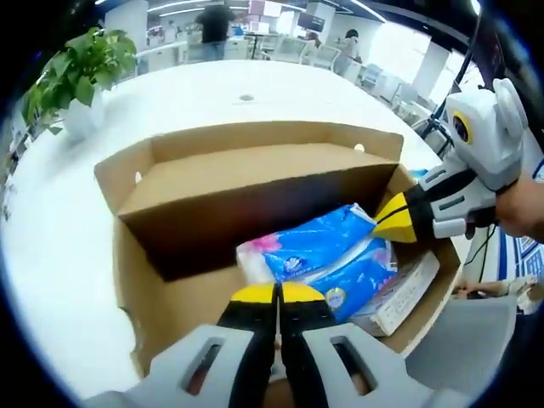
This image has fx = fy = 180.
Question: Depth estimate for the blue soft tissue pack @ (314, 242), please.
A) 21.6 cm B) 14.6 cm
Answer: B)

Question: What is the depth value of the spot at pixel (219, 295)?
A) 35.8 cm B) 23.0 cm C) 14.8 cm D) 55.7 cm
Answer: C)

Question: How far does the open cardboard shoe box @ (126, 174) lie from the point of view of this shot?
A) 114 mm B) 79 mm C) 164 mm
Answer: A)

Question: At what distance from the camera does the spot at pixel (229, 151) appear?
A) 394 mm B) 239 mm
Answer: B)

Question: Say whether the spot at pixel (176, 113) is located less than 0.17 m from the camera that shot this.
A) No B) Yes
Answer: A)

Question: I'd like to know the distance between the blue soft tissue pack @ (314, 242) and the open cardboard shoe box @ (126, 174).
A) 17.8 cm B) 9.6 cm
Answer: A)

